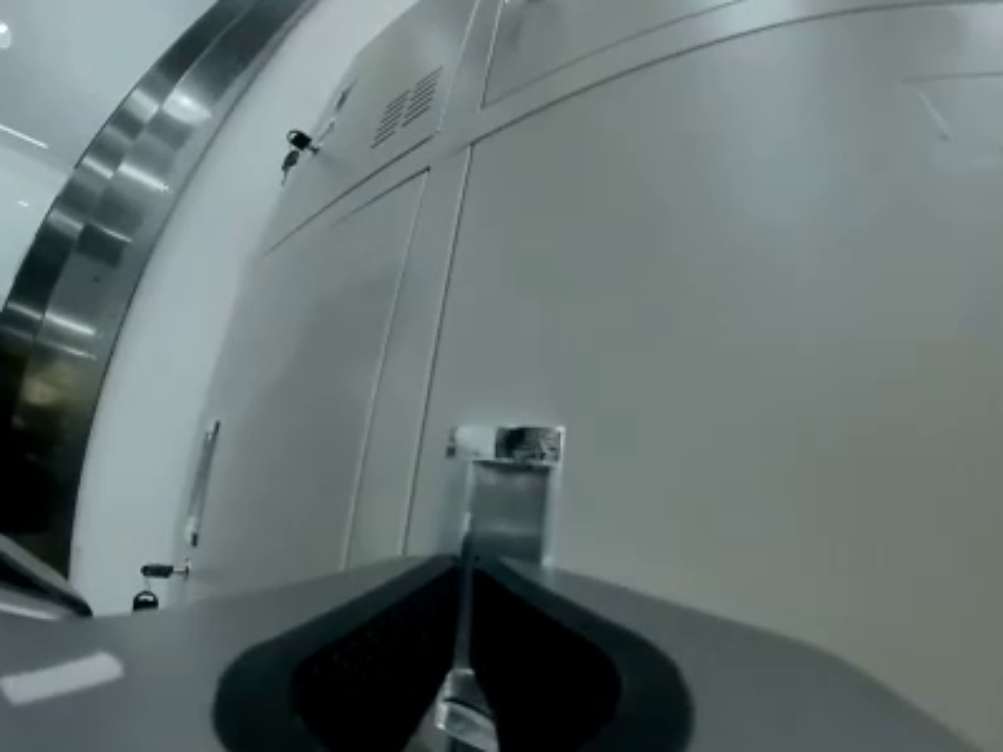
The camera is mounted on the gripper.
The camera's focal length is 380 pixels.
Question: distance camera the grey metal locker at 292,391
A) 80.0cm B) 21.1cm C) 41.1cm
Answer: B

